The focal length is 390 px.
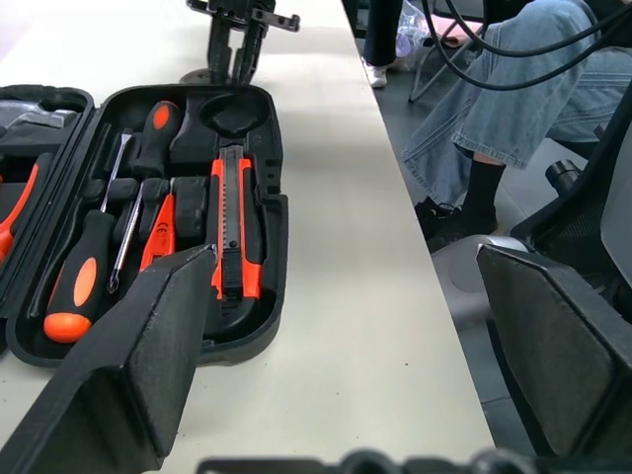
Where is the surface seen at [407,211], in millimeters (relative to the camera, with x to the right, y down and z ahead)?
(68, -20, 288)

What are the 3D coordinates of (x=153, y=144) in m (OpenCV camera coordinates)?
(-0.119, -0.069, 0.288)

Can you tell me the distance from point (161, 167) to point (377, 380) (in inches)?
8.00

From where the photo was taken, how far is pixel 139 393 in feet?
0.20

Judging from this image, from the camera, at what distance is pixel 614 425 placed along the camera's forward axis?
6.1cm

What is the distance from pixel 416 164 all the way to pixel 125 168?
0.89 metres

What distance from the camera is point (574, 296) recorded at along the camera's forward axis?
0.229 ft

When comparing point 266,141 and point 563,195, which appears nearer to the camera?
point 266,141

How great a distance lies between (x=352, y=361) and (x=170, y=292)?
161 mm

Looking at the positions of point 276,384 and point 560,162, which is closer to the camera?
point 276,384

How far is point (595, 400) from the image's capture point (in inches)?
2.47

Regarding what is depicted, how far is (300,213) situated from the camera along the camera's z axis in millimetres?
281

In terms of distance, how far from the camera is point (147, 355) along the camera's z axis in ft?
0.21

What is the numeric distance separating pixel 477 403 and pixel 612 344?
16.5cm

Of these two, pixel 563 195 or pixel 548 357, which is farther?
pixel 563 195

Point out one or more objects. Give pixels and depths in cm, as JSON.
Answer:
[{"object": "black-and-orange utility knife", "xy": [233, 231], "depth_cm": 24.4}, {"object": "black-and-orange screwdrivers", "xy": [85, 285], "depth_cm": 21.1}]

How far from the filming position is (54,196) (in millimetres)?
248

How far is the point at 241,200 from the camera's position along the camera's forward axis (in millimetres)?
261
